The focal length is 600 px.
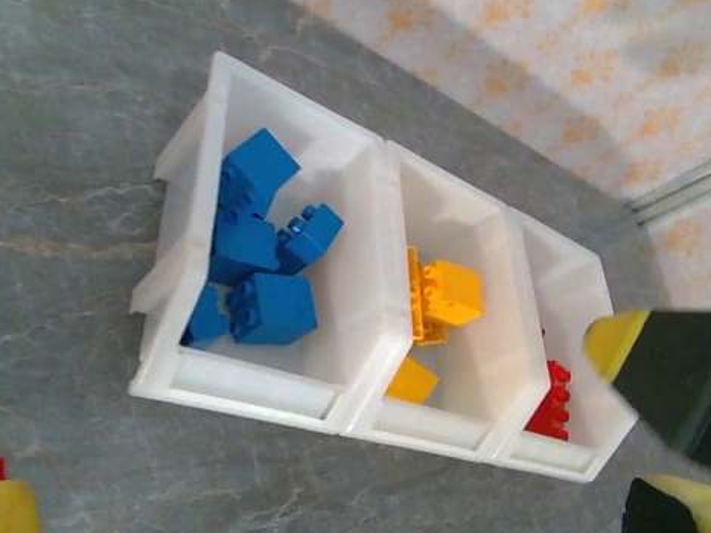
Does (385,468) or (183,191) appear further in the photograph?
(385,468)

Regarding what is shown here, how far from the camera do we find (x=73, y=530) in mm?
251

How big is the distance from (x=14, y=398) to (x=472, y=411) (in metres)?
0.28

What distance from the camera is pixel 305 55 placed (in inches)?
20.12

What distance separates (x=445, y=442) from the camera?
1.218 feet

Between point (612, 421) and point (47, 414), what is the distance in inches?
15.32

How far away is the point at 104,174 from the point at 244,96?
0.09m

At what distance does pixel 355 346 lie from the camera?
1.082ft

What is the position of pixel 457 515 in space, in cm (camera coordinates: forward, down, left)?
(40.0, 16.7, -6.8)

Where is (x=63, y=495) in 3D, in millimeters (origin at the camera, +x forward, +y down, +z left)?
(254, 102, 130)

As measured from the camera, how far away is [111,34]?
38.5 centimetres

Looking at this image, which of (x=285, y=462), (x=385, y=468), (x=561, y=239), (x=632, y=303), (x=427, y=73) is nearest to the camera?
(x=285, y=462)

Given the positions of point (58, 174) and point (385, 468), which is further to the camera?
point (385, 468)

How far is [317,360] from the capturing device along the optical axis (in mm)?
353

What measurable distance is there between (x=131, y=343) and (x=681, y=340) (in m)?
0.25

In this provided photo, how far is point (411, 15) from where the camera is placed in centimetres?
59.4

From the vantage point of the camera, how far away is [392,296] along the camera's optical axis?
32.9 centimetres

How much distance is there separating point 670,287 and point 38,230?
2.624 ft

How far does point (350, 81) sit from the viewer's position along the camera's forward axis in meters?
0.54

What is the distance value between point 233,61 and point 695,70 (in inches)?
22.59

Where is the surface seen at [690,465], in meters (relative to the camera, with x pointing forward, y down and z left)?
(0.642, 0.210, -0.353)

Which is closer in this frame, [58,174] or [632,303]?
[58,174]

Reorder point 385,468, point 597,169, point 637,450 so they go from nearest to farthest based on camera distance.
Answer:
point 385,468 < point 637,450 < point 597,169
